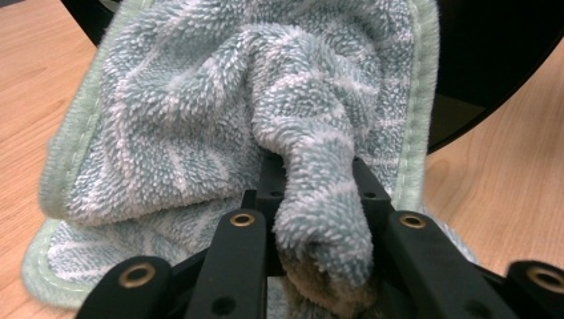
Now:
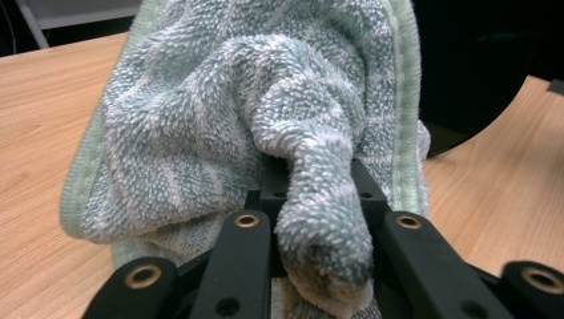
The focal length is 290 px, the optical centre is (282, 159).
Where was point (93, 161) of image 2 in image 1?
moved
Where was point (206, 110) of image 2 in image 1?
moved
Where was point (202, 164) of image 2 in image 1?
moved
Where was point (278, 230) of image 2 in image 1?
moved
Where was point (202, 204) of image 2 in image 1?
moved
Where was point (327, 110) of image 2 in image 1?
moved
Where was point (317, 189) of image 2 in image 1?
moved
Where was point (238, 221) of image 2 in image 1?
on the gripper
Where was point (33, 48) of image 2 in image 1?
out of view
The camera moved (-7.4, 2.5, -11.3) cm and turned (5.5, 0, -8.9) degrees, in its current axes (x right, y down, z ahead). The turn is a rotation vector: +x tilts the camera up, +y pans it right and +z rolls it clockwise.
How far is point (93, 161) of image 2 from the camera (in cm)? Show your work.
Match in image 1: it moved, so can't triangulate
Depth ≈ 9.5 cm
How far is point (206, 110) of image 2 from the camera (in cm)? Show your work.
Match in image 1: it moved, so can't triangulate
Depth ≈ 8.9 cm
